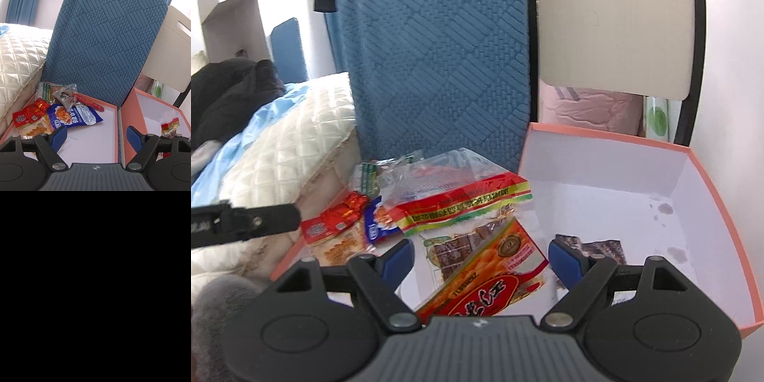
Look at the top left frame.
> Which is nearer to the camera, would you say: pixel column 107, row 54 or pixel column 46, row 18?
pixel column 107, row 54
> Checking: how far is pixel column 96, row 45 from my camera right now? (Unit: cm)
43.0
> What's the range from the camera to the tray at column 97, row 127? (Unit: cm)
44.5
> Distance of pixel column 118, row 122 from the lens? (Unit: cm)
50.6
> How far is the tray at column 97, row 127 away from pixel column 96, row 45? (Unit: cm)
28.9
